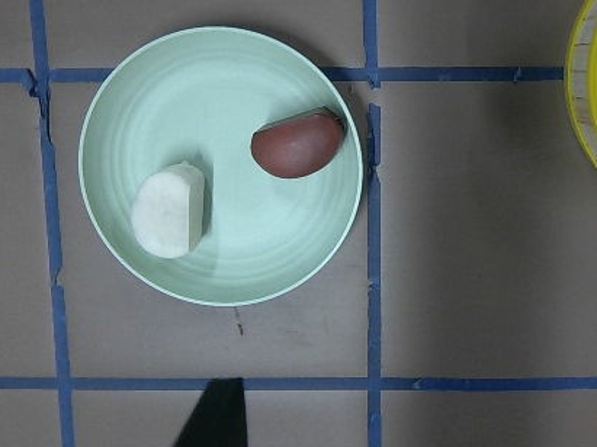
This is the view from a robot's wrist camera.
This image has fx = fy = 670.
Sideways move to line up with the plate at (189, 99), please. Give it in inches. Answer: left by 6.4 inches
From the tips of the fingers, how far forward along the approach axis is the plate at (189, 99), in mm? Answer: ~332 millimeters
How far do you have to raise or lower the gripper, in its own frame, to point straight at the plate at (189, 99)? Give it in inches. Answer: up by 2.3 inches
